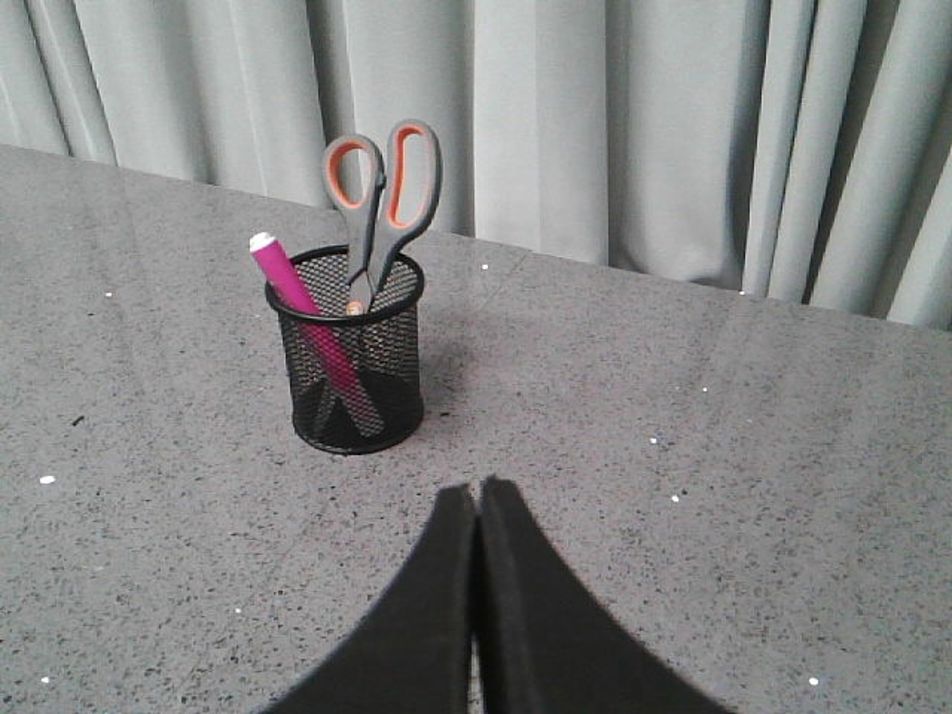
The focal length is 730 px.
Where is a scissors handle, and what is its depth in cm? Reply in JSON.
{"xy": [359, 211], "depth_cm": 42.9}
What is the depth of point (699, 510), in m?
0.402
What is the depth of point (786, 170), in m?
0.577
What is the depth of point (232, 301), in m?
0.573
